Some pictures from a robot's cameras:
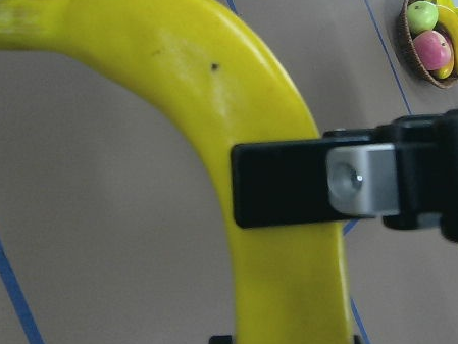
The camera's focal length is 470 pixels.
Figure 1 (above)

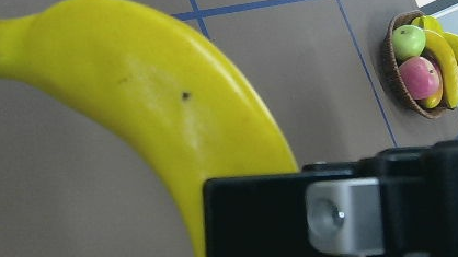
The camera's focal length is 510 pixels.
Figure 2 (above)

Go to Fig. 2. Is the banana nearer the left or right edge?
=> Left
